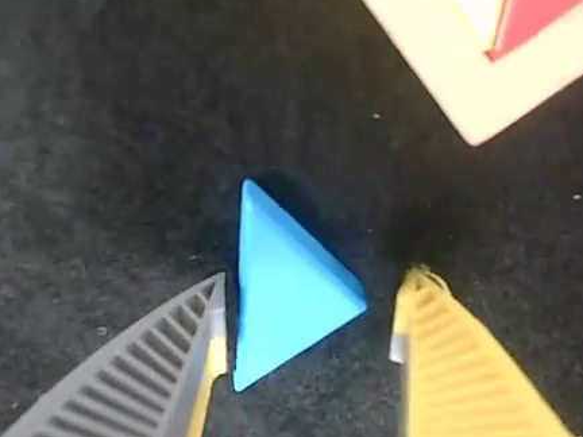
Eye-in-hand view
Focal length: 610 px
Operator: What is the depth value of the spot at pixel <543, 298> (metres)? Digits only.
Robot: 0.124
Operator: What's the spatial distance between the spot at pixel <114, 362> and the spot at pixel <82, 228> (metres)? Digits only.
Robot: 0.035
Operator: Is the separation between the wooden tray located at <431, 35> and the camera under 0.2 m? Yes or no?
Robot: yes
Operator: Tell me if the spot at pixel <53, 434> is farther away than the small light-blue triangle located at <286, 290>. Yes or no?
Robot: no
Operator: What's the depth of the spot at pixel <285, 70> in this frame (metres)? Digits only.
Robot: 0.106
